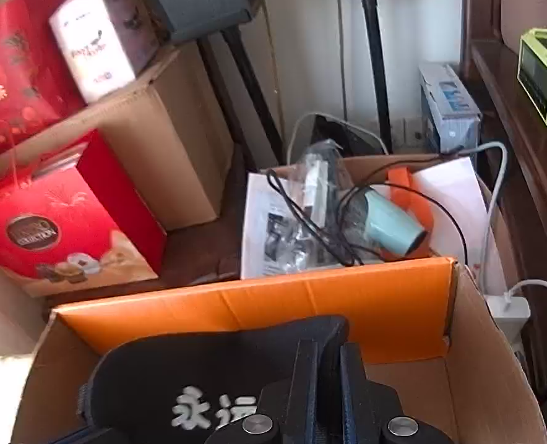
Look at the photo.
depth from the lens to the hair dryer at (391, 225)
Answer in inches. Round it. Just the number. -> 19
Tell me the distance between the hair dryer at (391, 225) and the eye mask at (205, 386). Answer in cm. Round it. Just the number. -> 37
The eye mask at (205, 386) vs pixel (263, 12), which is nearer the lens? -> eye mask at (205, 386)
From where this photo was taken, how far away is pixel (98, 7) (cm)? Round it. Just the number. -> 42
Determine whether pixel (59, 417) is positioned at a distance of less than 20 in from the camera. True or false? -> true
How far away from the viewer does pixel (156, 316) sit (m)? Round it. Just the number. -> 0.20
